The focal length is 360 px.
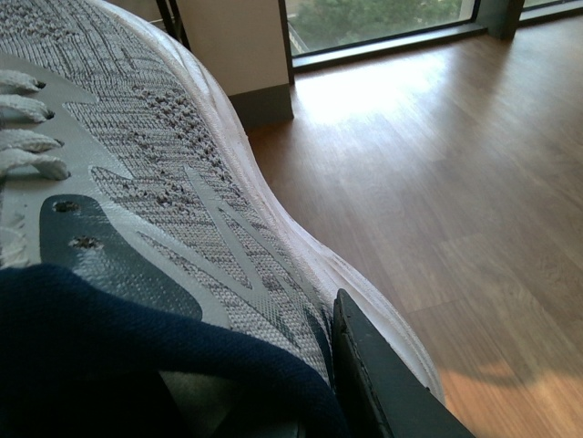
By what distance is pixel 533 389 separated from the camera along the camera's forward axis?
54.2 cm

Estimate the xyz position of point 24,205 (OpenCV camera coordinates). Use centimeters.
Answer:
(-5.3, -0.3, 7.1)

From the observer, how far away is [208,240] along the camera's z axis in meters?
0.081

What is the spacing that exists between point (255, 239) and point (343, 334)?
0.102 ft

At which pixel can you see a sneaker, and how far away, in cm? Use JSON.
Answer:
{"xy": [173, 173], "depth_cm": 9.7}

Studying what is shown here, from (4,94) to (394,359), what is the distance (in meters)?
0.123

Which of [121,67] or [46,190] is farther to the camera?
[121,67]

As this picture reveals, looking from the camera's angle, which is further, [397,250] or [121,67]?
[397,250]

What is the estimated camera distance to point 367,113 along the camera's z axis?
3.724 ft

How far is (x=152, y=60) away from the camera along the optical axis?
0.442 ft

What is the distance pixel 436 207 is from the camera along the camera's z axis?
31.95 inches

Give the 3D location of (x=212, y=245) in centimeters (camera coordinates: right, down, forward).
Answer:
(-1.8, 0.5, 8.0)

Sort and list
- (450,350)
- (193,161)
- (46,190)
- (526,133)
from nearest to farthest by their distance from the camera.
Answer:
(46,190), (193,161), (450,350), (526,133)

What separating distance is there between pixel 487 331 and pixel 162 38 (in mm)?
651

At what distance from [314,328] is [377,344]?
14 mm

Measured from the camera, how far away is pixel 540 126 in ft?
3.284

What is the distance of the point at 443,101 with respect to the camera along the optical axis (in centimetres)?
115.1

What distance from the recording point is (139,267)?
66mm
